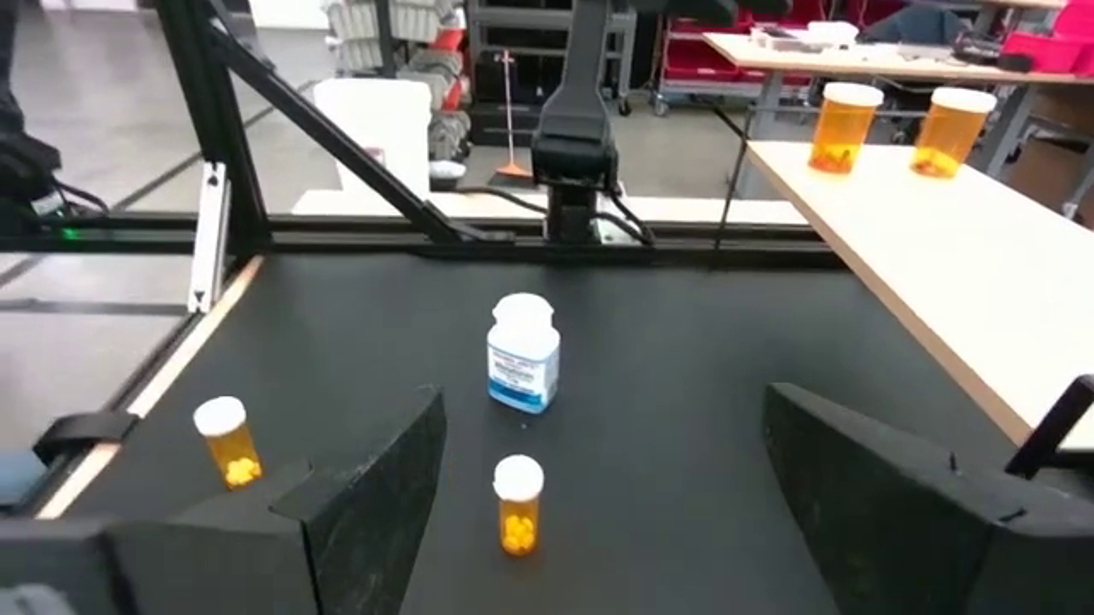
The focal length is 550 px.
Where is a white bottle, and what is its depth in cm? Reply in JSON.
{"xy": [523, 356], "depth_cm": 40.3}
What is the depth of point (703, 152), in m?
3.495
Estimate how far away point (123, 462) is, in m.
0.378
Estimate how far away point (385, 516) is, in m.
0.077
